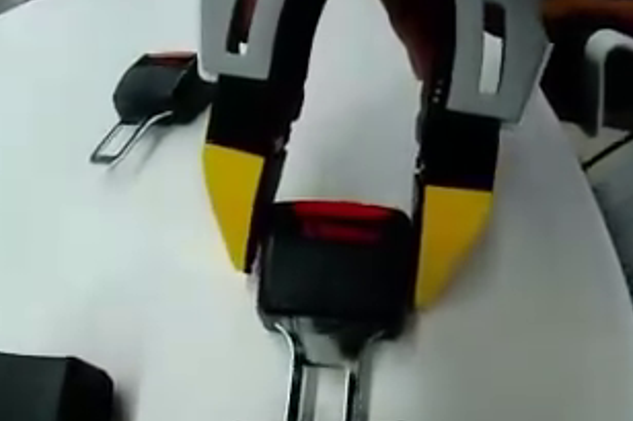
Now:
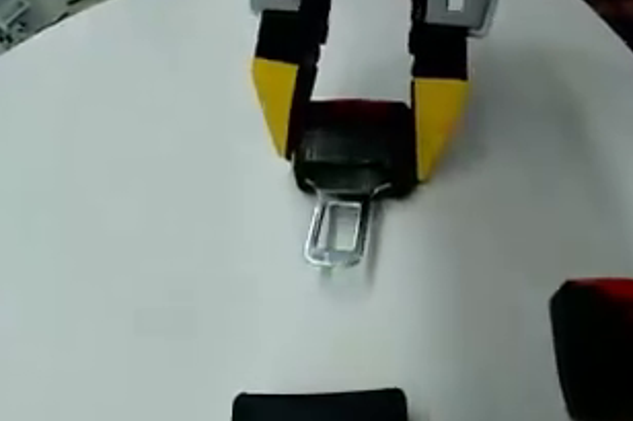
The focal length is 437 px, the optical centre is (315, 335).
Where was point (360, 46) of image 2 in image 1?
hidden
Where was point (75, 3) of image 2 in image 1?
out of view
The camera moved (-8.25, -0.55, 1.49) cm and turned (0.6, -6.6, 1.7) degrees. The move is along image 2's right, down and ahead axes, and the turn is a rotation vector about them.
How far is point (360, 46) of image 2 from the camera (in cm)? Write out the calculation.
Match in image 1: hidden, so can't triangulate
Depth by eye ≈ 23.7 cm
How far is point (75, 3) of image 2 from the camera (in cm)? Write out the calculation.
Match in image 1: out of view, so can't triangulate
Depth by eye ≈ 231.1 cm
